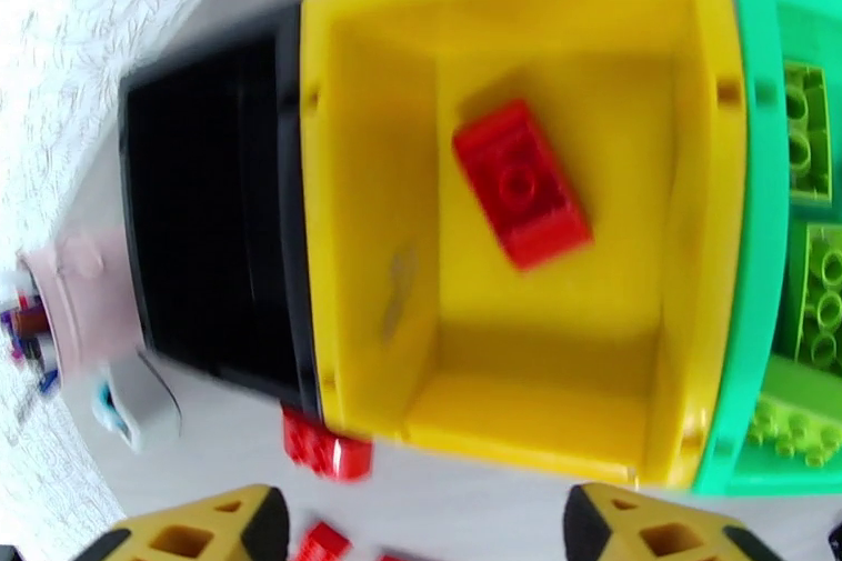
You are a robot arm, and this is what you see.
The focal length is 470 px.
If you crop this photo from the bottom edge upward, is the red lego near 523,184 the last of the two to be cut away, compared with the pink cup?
yes
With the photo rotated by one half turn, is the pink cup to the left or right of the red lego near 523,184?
right
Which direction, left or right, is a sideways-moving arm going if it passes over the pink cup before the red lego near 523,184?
right
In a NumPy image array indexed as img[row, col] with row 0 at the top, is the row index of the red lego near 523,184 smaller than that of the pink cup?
yes
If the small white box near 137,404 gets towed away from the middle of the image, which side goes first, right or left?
left
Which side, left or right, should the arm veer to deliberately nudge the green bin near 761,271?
right
